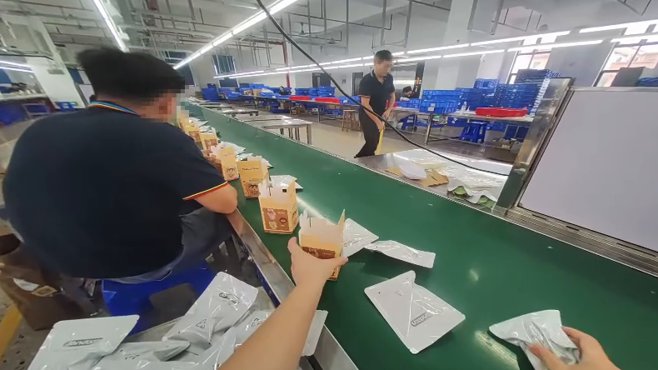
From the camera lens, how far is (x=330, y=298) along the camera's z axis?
473 millimetres

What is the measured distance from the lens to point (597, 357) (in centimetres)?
28.2

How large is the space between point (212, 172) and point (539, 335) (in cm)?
83.6

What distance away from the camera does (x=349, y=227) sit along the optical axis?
2.120ft

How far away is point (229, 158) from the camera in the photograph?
1.067 meters

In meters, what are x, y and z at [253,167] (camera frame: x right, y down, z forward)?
(-0.235, -0.073, 0.854)

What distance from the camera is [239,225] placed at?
81.7 cm

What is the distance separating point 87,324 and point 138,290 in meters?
0.568

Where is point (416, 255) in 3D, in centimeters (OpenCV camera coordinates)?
(18.7, 20.0, 54.6)

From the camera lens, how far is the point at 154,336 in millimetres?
414

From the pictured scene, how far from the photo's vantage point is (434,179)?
1.044 metres

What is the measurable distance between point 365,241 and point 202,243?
65.7cm

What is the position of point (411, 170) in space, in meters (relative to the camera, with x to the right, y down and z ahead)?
(0.360, -0.080, 1.127)

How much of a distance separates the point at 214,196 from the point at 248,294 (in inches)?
16.18

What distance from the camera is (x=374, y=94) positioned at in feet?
8.636

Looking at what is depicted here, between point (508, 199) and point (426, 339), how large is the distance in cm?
61.3

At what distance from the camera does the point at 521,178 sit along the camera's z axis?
0.708 metres
